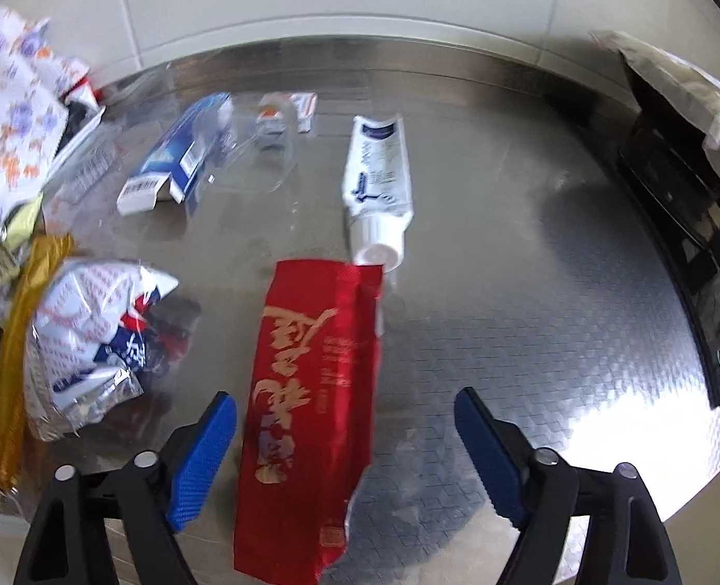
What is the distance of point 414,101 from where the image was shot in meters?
0.294

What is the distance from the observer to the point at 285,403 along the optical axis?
11.5 centimetres

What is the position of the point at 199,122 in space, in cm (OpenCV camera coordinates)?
(-13.0, -14.3, 21.3)

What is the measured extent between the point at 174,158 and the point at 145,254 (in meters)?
0.072

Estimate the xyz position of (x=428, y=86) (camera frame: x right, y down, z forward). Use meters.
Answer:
(0.086, -0.253, 0.327)

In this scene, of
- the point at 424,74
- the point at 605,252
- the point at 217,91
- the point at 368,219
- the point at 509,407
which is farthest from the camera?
the point at 424,74

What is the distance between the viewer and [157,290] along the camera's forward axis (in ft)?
0.426

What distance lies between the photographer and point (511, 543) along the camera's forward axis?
95 millimetres

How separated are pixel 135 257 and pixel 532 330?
0.797 feet

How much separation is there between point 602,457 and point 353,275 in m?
0.163

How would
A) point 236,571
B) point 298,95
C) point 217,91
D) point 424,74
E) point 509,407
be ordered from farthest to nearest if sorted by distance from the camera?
point 424,74, point 217,91, point 298,95, point 509,407, point 236,571

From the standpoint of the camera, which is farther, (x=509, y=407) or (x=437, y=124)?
(x=437, y=124)

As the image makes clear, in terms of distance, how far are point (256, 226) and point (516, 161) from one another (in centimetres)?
22.3

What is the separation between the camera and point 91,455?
10.2 centimetres

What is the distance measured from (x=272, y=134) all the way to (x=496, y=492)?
0.281 m

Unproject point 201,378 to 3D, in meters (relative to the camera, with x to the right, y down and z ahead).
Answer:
(-0.074, 0.040, 0.132)

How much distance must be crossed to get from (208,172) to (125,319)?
14.6 cm

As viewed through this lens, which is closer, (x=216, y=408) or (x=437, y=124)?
(x=216, y=408)

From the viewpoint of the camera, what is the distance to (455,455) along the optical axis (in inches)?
4.66

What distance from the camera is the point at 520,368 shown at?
5.54 inches

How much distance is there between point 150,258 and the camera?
0.559ft

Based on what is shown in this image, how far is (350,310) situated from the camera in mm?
139
